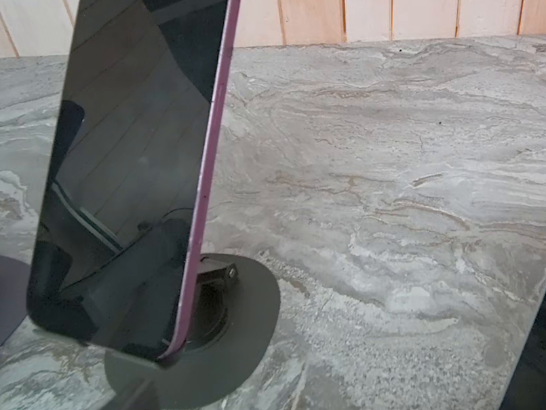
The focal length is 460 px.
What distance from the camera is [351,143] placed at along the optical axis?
0.344 metres

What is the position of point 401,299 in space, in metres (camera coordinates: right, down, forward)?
(0.070, 0.047, 0.243)

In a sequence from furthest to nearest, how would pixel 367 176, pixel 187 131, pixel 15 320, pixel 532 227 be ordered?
pixel 367 176 > pixel 15 320 > pixel 532 227 > pixel 187 131

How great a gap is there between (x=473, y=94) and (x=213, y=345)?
0.277m

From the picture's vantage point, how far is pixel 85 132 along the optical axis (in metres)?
0.202

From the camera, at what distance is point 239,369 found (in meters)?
0.236

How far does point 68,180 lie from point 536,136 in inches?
11.91

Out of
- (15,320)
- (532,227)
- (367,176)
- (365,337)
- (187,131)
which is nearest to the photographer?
(187,131)

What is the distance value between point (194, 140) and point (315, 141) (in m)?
0.182

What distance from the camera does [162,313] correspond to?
0.634 feet

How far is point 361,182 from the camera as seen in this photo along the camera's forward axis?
0.311 meters

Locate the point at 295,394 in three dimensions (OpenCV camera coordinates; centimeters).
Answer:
(1.3, 7.9, 22.2)

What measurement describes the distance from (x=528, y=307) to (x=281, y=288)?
133mm

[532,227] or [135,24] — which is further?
[532,227]

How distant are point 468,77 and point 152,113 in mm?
306

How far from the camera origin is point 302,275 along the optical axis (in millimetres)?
267

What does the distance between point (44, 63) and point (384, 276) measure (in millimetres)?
433

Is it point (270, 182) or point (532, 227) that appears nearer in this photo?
point (532, 227)

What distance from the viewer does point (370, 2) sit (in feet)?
1.441

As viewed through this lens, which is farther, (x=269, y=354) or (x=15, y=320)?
(x=15, y=320)

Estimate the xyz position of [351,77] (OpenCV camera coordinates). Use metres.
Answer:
(0.073, -0.114, 0.414)

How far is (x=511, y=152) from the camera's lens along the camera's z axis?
305 mm

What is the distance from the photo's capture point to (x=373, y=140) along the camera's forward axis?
341 mm
